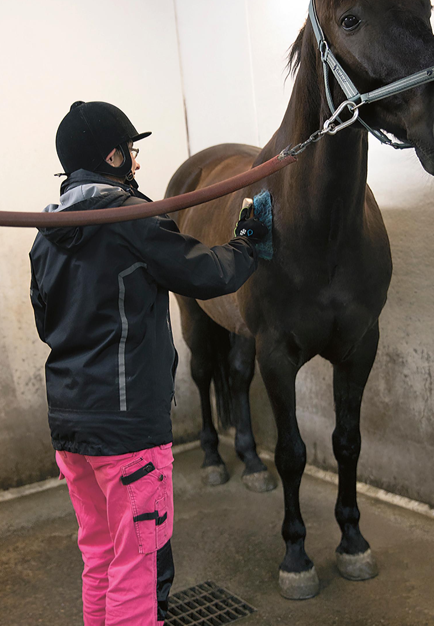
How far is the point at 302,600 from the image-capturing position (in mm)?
2127

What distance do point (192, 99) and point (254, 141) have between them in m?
0.57

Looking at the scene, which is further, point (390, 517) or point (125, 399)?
point (390, 517)

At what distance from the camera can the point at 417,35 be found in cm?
145

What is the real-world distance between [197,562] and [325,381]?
3.52 feet

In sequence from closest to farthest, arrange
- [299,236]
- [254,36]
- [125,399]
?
[125,399] → [299,236] → [254,36]

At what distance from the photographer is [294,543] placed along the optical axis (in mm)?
2187

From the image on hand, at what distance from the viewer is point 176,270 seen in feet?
4.78

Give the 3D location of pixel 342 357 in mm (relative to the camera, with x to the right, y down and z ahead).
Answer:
(418, 147, 2168)

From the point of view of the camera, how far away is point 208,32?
11.6 feet

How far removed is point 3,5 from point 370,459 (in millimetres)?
2780

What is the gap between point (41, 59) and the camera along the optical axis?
10.9 ft

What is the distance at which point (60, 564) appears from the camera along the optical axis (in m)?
2.57

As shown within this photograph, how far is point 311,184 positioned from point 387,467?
144 centimetres

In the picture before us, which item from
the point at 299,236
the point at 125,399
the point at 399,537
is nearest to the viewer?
the point at 125,399

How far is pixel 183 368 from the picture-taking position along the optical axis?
12.8 ft

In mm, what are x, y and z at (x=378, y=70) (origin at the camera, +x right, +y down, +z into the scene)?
(368, -553, 1486)

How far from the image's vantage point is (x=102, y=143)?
152cm

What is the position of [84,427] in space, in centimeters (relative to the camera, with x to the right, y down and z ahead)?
(-30, 26, 146)

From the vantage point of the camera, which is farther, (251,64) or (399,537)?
(251,64)

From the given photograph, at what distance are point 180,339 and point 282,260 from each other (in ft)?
6.53

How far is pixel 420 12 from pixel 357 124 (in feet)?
0.94

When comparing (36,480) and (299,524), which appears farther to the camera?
(36,480)
